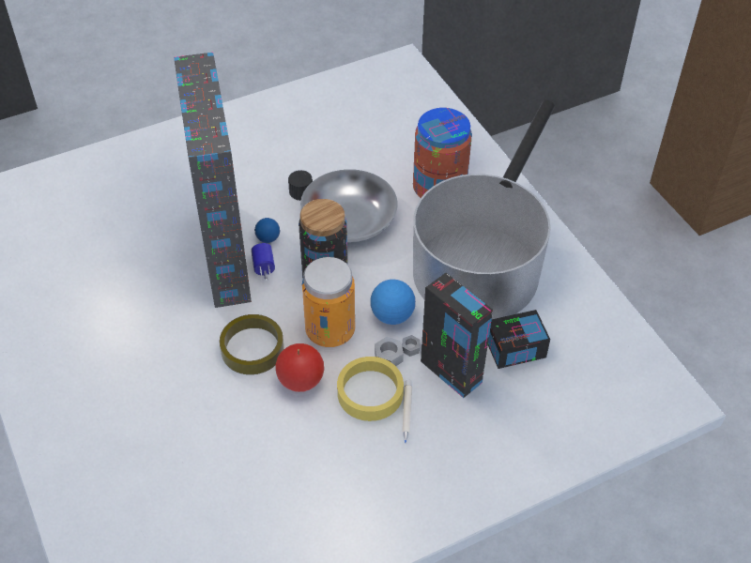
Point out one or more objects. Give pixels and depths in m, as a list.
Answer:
- pot [485,232]: 1.691 m
- jar [322,232]: 1.497 m

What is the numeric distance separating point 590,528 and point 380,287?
1052 mm

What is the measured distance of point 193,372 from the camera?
4.984ft

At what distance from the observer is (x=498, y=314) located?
156.9cm

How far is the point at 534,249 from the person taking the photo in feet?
5.376

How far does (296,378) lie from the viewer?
1456mm

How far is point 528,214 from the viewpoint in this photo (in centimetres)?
161.9

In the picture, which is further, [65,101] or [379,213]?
[65,101]

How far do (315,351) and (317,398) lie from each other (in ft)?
0.223

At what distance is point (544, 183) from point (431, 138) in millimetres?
1431

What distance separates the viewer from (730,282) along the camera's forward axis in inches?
109.25

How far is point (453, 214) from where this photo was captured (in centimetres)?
167.0

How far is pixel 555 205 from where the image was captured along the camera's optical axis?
2.953 m

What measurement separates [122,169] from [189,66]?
1.208 ft

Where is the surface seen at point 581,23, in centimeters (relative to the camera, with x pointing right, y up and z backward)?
(57.3, 71.7, -296.2)

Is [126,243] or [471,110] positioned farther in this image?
[471,110]

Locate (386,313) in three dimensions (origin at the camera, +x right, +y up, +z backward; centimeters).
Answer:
(1.6, -4.7, -153.4)
